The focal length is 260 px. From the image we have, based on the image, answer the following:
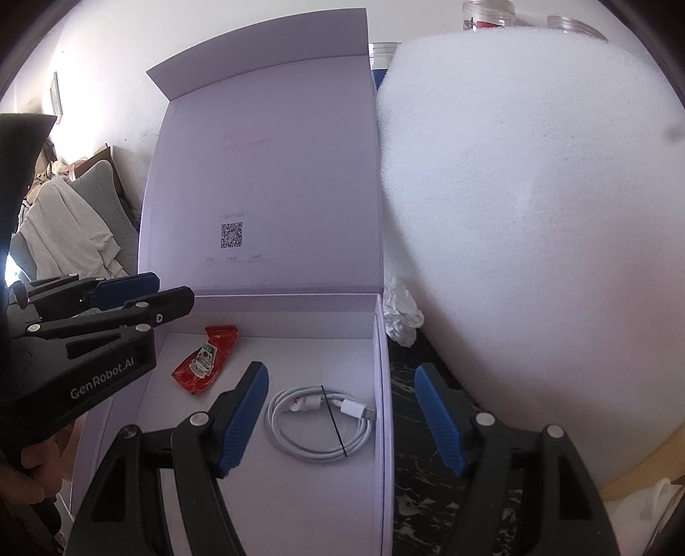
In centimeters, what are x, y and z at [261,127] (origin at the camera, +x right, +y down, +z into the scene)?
(-6.5, -13.9, 17.8)

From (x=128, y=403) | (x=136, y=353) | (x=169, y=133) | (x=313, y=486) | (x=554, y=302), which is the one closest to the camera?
(x=136, y=353)

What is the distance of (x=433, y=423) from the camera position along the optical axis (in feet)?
0.287

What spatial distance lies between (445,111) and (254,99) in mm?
164

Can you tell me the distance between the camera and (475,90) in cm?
9.8

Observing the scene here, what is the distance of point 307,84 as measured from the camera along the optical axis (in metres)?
0.173

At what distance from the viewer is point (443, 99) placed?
11.9cm

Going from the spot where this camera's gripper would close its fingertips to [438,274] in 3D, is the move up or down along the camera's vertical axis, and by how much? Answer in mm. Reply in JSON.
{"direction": "up", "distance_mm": 51}

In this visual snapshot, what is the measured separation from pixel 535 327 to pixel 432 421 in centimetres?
8.2

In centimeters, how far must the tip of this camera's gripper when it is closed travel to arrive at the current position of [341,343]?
8.7

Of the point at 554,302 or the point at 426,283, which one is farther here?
the point at 426,283

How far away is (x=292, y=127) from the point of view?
0.574ft

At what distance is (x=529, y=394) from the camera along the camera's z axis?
128 mm

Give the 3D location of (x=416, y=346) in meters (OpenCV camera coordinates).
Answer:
(0.064, 0.043, 0.213)

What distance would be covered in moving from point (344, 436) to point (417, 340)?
102 mm

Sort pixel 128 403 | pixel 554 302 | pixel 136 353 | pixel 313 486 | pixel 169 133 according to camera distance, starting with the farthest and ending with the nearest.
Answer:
pixel 169 133 > pixel 128 403 > pixel 313 486 > pixel 554 302 > pixel 136 353

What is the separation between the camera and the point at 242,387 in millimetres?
86

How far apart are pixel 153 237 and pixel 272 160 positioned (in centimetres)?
12.9

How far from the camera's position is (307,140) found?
0.572 ft

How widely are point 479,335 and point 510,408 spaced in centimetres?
6.4

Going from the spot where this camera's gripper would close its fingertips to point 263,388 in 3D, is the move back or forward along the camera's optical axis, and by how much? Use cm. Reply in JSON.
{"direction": "back", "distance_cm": 3.0}

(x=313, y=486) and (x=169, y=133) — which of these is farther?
(x=169, y=133)

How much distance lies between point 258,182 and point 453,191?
13.7 cm

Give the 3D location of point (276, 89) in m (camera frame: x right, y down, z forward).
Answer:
(-0.057, -0.184, 0.175)

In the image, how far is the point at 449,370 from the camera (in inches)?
7.61

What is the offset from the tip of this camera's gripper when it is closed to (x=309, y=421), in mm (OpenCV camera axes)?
(-24, 53, 44)

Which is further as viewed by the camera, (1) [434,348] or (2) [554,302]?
(1) [434,348]
